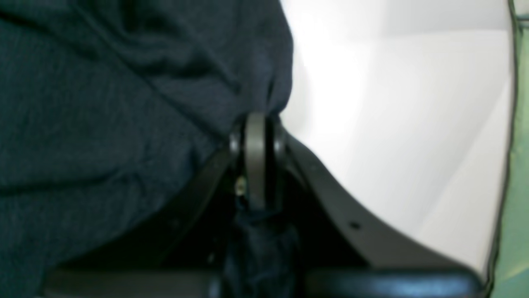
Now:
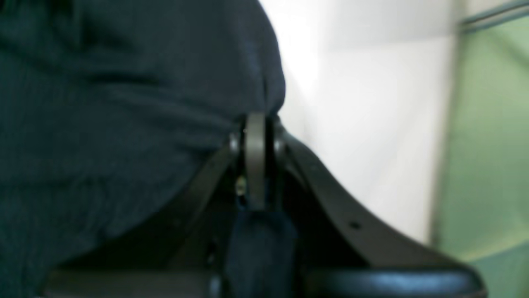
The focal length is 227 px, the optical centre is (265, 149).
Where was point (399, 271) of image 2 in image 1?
on the gripper
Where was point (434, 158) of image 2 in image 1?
[492, 166]
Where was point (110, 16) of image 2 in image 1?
out of view
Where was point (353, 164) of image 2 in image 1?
[401, 170]
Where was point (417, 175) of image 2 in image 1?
[472, 184]
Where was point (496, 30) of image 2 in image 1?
out of view
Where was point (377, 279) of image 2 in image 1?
on the gripper
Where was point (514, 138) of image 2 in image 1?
out of view
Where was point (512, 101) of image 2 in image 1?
out of view
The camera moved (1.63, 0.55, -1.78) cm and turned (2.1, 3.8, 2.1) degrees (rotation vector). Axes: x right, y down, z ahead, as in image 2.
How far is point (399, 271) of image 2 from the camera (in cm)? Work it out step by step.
Match in image 1: it moves with the camera, so can't triangulate
Depth by eye ≈ 3.8 cm
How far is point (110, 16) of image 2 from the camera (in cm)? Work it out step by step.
Match in image 1: out of view, so can't triangulate
Depth by eye ≈ 11.6 cm
